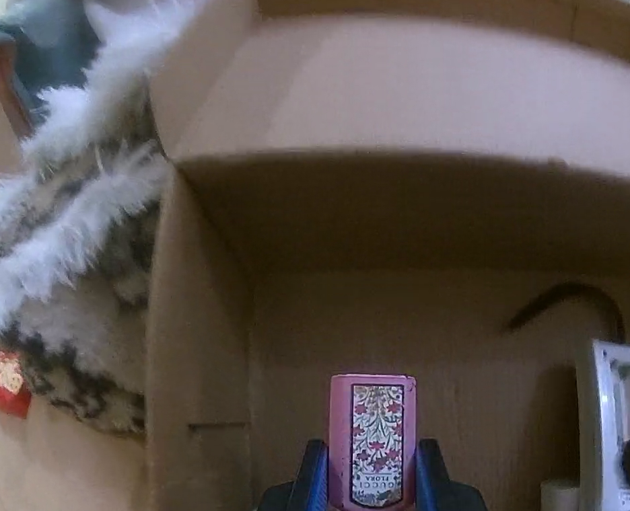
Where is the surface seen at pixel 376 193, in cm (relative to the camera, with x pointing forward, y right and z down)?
(14.4, 2.1, -2.2)

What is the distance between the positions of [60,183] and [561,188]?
0.28m

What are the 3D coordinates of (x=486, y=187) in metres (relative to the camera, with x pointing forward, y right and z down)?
(0.135, 0.058, -0.025)

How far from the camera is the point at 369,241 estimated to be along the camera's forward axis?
18.3 cm

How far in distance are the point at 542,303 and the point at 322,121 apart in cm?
15.5

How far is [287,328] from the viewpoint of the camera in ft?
0.69

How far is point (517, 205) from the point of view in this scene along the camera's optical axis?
0.471 ft

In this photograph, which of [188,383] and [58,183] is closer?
[188,383]

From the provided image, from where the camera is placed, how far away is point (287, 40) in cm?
20.0

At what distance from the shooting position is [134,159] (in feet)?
0.64

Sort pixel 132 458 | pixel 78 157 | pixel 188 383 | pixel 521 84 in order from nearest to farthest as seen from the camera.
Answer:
1. pixel 188 383
2. pixel 521 84
3. pixel 132 458
4. pixel 78 157

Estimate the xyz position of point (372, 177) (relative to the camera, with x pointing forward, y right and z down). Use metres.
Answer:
(0.135, 0.018, -0.026)

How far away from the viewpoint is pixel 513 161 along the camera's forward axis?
0.12 m

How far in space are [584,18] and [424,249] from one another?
21.8cm

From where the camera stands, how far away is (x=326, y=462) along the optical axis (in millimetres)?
98

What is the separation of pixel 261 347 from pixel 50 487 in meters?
0.17

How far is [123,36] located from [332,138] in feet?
0.48

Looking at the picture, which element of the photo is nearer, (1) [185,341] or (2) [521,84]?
(1) [185,341]

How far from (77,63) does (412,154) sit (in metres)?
0.43

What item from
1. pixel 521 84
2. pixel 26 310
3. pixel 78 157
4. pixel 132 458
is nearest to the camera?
pixel 521 84

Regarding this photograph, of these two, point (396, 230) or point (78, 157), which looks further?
point (78, 157)

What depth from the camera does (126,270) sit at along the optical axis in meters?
0.19

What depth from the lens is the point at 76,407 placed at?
0.666 ft
